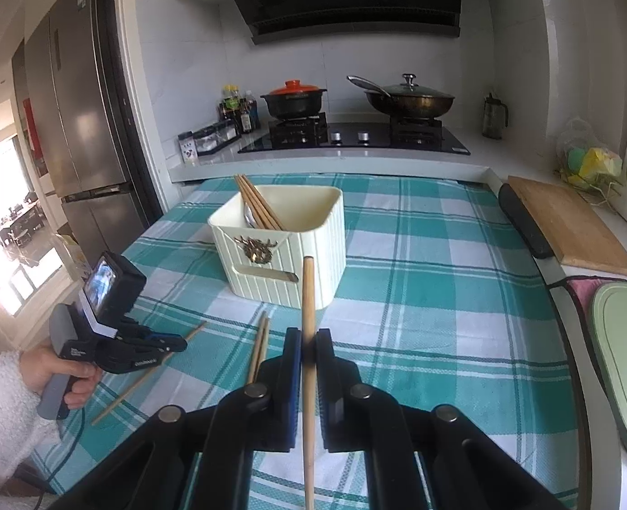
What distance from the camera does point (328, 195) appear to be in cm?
40.0

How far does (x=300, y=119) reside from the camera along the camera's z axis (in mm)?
964

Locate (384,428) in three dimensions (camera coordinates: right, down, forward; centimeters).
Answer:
(1.8, 4.4, 6.0)

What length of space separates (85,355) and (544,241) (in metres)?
0.62

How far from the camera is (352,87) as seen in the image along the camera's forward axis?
1.09m

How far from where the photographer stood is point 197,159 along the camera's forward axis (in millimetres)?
923

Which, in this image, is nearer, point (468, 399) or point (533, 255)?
point (468, 399)

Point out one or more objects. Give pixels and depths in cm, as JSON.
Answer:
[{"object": "cream ribbed plastic holder", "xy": [284, 238], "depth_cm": 31.1}]

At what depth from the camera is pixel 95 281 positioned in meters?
0.23

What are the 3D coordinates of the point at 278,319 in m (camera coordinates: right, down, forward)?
(-0.048, 0.088, 0.369)

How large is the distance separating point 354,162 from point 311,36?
78.3 centimetres

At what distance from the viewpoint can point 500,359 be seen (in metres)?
0.27

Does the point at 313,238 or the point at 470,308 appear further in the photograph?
the point at 470,308

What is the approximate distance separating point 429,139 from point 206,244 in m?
0.76

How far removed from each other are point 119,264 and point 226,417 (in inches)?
9.39

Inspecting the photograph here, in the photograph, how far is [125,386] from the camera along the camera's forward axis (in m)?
0.28

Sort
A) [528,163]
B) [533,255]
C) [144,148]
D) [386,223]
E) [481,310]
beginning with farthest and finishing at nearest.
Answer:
[144,148], [528,163], [386,223], [533,255], [481,310]

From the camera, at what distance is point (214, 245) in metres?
0.54
